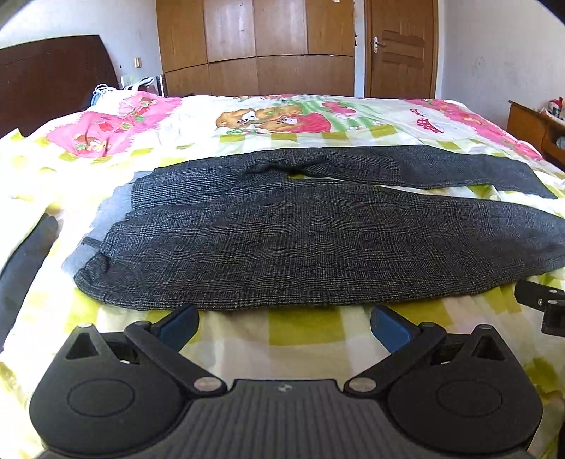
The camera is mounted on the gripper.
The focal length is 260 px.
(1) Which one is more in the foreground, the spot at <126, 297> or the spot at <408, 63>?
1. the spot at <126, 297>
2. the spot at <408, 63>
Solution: 1.
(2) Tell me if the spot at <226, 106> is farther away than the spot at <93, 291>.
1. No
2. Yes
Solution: 2.
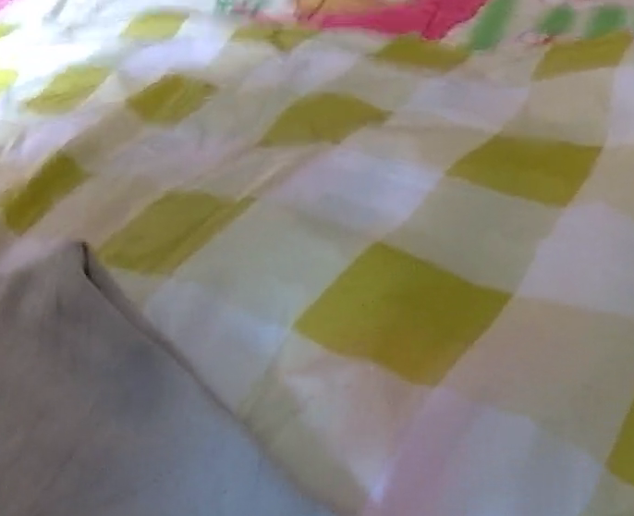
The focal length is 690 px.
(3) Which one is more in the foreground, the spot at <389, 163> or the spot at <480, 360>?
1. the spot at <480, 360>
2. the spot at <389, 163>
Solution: 1.
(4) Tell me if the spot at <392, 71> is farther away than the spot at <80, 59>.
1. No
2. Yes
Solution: 1.
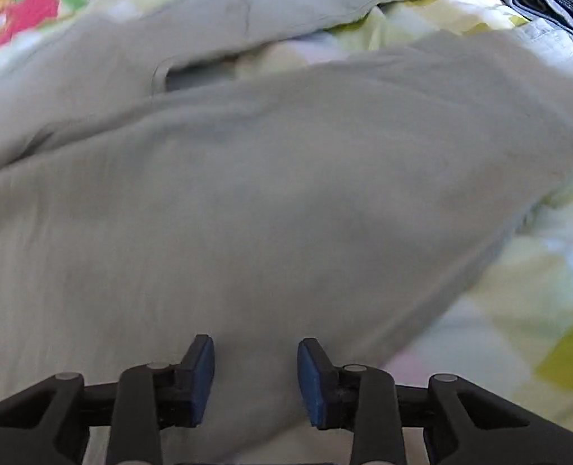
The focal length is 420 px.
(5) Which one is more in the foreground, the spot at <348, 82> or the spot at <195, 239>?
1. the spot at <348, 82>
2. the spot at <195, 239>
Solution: 2.
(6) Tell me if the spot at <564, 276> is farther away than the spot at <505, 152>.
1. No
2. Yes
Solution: 1.
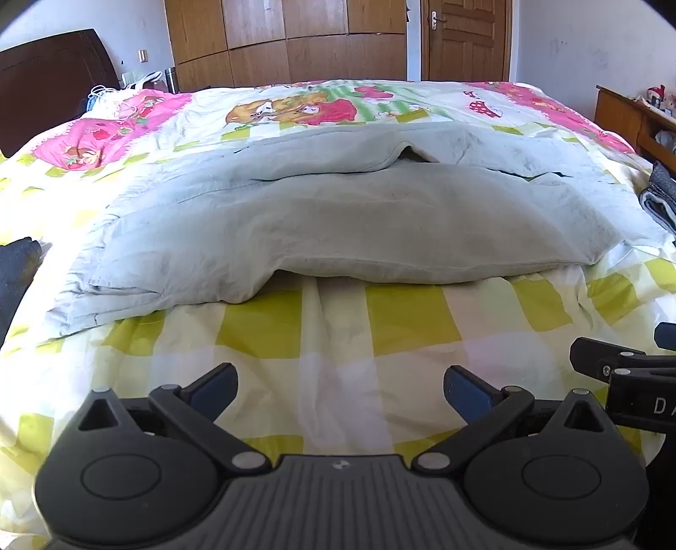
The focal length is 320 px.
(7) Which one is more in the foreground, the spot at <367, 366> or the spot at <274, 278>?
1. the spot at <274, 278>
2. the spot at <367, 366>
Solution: 2.
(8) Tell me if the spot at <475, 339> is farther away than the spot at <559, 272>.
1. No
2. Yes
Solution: 1.
